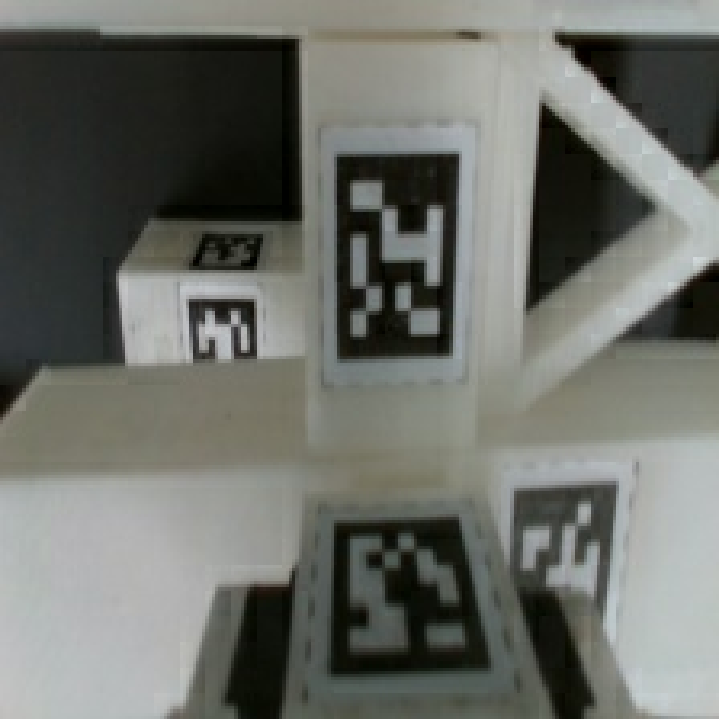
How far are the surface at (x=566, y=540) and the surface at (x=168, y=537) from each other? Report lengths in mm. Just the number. 75
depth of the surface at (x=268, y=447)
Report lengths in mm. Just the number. 94
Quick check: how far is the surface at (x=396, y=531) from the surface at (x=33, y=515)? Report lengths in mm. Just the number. 64
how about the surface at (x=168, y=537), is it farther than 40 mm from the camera Yes
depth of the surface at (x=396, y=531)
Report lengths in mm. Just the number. 74
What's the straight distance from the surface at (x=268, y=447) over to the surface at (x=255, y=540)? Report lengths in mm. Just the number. 10
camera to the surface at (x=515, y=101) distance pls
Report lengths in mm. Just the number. 89
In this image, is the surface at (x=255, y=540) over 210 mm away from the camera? No
